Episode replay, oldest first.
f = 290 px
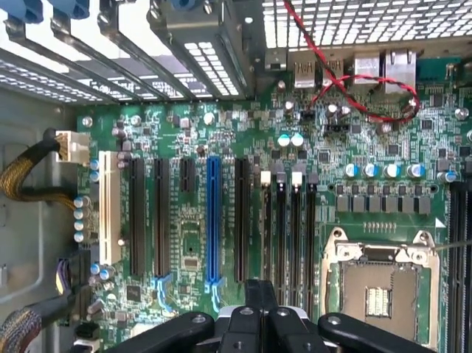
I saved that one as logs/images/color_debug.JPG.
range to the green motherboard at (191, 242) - 0.222 m
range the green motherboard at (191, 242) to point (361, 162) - 0.137 m
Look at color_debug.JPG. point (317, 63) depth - 0.190 m
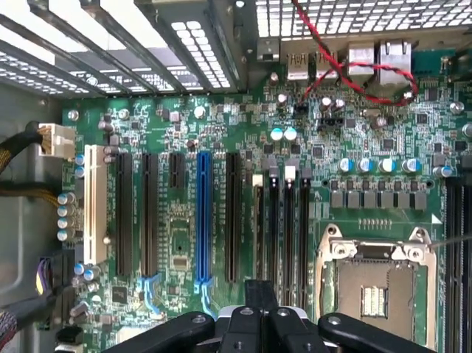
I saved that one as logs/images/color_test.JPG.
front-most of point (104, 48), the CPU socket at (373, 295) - point (104, 48)
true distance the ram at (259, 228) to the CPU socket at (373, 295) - 0.088 m
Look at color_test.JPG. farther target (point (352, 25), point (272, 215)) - point (272, 215)
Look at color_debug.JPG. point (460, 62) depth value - 0.182 m
